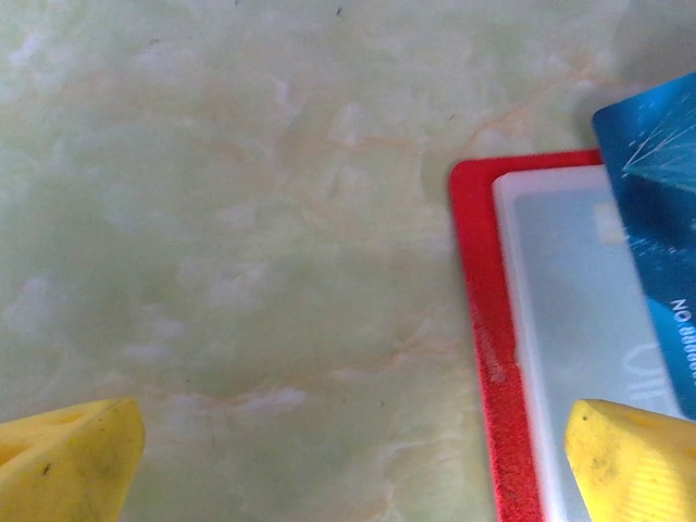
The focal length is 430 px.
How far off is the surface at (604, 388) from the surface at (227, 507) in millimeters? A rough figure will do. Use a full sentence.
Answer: The distance separating the surface at (227, 507) and the surface at (604, 388) is roughly 102mm.
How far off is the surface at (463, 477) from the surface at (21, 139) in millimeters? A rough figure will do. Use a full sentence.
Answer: The distance separating the surface at (21, 139) and the surface at (463, 477) is roughly 144mm.
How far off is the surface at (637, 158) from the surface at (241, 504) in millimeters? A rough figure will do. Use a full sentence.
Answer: The distance separating the surface at (241, 504) and the surface at (637, 158) is roughly 135mm.
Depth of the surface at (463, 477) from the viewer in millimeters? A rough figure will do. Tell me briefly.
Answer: From the lens, the surface at (463, 477) is about 111mm away.
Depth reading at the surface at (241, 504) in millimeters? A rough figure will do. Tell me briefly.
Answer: The surface at (241, 504) sits 105mm from the camera.
